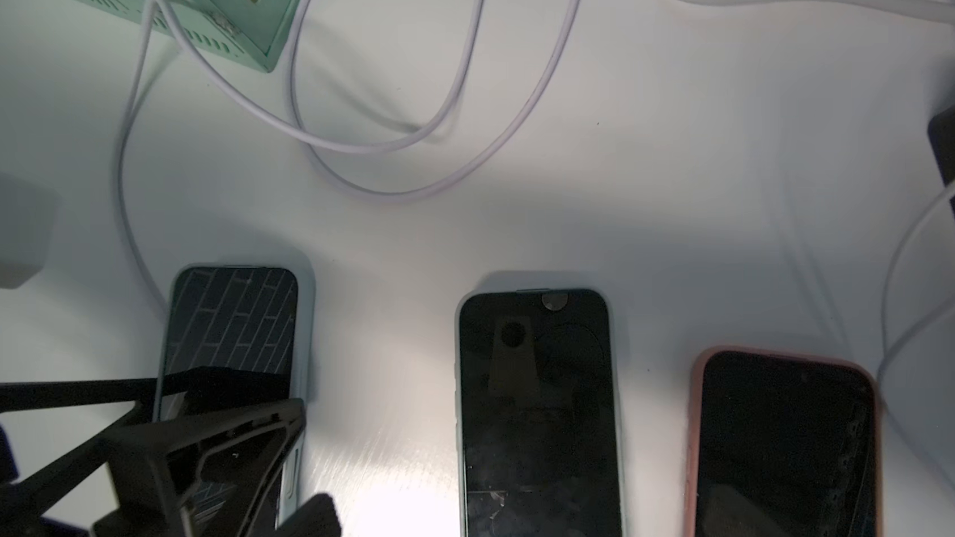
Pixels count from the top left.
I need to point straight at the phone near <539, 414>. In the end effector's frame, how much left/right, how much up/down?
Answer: right by 1.3 cm; down by 4.4 cm
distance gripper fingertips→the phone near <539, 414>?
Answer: roughly 8.6 cm
